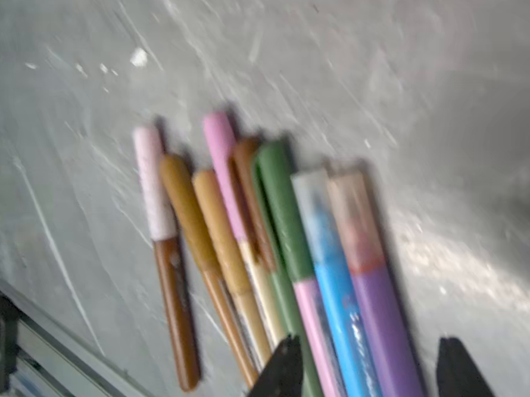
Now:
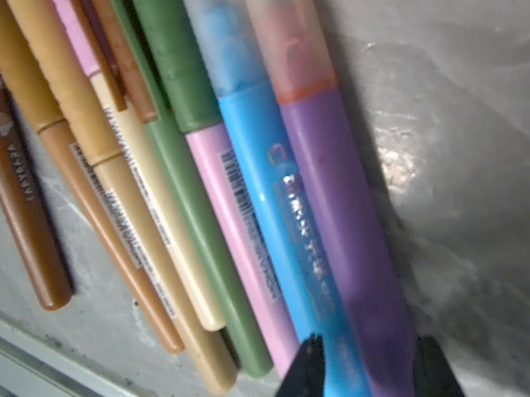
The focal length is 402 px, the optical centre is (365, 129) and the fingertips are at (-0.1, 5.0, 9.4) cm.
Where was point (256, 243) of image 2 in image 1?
[332, 358]
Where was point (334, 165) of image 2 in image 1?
[383, 314]
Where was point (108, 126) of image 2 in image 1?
[246, 272]
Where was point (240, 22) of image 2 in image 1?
[330, 223]
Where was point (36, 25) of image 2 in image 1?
[210, 207]
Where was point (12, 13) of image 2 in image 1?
[197, 200]
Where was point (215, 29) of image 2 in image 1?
[316, 226]
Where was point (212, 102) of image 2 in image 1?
[310, 266]
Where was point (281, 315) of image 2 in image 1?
out of view
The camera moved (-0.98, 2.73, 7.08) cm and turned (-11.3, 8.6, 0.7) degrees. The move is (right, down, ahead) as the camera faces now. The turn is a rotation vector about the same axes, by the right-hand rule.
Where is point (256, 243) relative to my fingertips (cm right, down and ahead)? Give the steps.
Match in image 1: (332, 358)
Lens distortion: small, but non-square pixels can throw off triangulation
Estimated depth ≈ 11.2 cm
Right of the camera ≈ -3.1 cm
Down from the camera ≈ 3.0 cm
From the fingertips = (right, down, depth) - fingertips = (-3.1, 3.0, 11.2) - (-0.1, 5.0, 9.4) = (-3.0, -2.0, 1.8) cm
Would closing now pinch that exact spot? no
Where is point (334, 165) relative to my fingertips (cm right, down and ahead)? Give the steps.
Match in image 1: (383, 314)
Lens distortion: small, but non-square pixels can throw off triangulation
Estimated depth ≈ 9.5 cm
Right of the camera = (x - centre x) · depth / focal length = (334 - 365) · 9.5 / 402 = -0.7 cm
Down from the camera = (y - centre y) · depth / focal length = (165 - 129) · 9.5 / 402 = 0.9 cm
From the fingertips = (right, down, depth) - fingertips = (-0.7, 0.9, 9.5) - (-0.1, 5.0, 9.4) = (-0.6, -4.1, 0.1) cm
Would closing now pinch that exact spot? no
